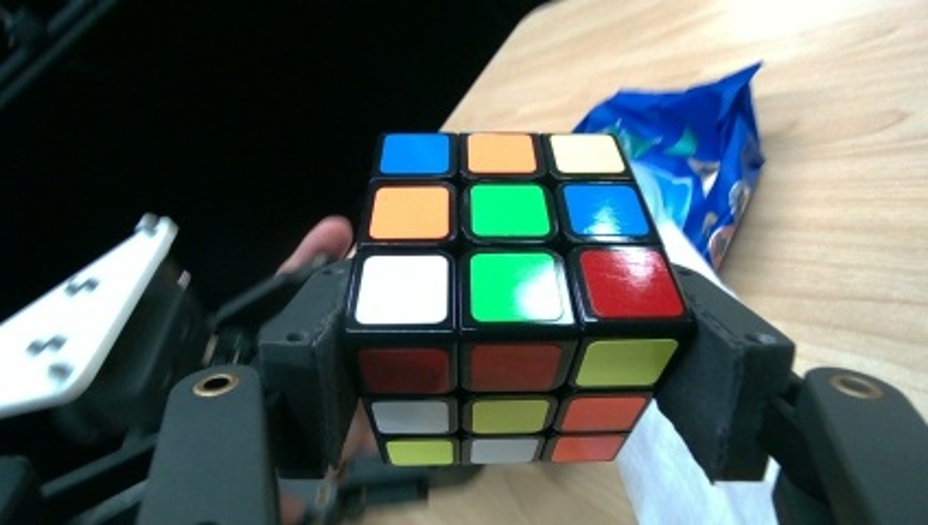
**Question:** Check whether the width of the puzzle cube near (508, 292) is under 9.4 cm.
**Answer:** yes

